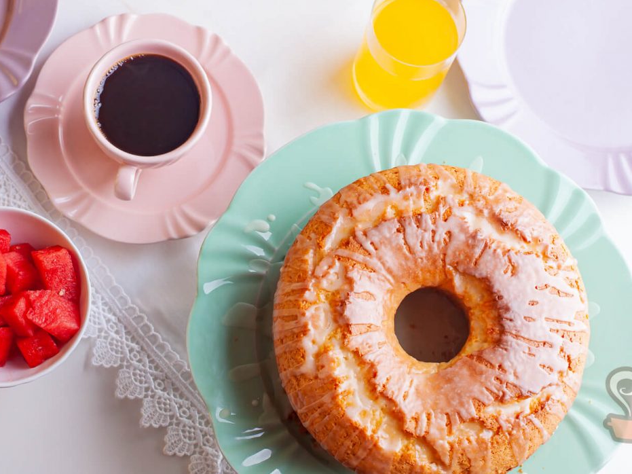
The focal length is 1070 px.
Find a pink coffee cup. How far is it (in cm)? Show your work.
Location: (123, 156)
Endpoints: (122, 199), (161, 40)
Apparent size = sqrt((161 - 122)**2 + (199 - 40)**2) = 164 px
Real size ~ 10.1 cm
Distance = focal length * real size / apparent size = 1070 * 10.1 / 164 = 65.9 cm
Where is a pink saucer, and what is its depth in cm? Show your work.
Location: (156, 188)
Endpoints: (26, 136), (263, 140)
Apparent size = sqrt((263 - 26)**2 + (140 - 136)**2) = 237 px
Real size ~ 15.3 cm
Distance = focal length * real size / apparent size = 1070 * 15.3 / 237 = 69.1 cm
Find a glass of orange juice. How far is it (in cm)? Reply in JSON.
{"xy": [408, 44], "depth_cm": 71.2}
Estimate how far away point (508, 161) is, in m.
0.655
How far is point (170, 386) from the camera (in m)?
0.685
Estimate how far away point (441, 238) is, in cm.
59.6
